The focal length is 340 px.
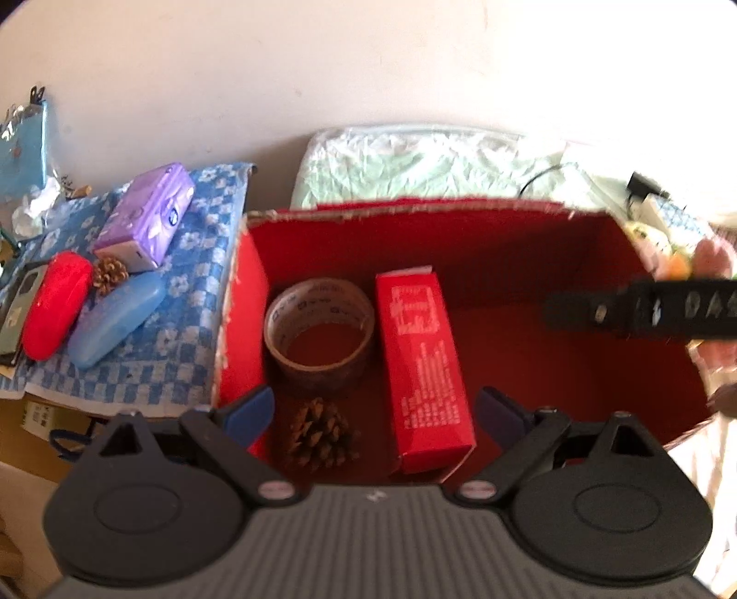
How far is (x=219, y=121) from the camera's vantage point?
51.1 cm

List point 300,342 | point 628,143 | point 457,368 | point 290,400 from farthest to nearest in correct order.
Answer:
point 628,143
point 300,342
point 290,400
point 457,368

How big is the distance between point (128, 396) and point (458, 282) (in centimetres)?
35.5

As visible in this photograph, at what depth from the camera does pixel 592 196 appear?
471 mm

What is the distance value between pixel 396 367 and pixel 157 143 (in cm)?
65.6

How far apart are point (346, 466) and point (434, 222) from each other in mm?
195

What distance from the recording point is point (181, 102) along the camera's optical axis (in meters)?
0.46

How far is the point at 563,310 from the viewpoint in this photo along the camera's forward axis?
5.63 inches

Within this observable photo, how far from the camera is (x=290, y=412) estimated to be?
263 millimetres

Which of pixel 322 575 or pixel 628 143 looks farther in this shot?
pixel 628 143

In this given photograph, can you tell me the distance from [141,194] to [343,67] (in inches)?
14.49

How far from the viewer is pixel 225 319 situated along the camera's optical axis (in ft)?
0.55

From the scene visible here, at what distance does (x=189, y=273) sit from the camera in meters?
0.38

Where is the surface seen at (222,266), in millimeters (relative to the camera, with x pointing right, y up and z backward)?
(-194, 50, -391)

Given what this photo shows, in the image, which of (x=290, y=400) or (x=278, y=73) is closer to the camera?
(x=290, y=400)

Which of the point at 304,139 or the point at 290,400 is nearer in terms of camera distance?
the point at 290,400

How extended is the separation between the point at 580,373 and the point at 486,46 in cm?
51.1

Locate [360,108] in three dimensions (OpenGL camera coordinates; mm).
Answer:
(-33, 343, -524)

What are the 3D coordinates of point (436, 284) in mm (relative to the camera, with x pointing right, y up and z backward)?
(41, 17, -246)

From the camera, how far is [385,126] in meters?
0.54

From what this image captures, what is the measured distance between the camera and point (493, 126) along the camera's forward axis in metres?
0.55

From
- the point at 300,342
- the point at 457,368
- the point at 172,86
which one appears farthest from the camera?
the point at 172,86

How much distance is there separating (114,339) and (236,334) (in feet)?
0.81
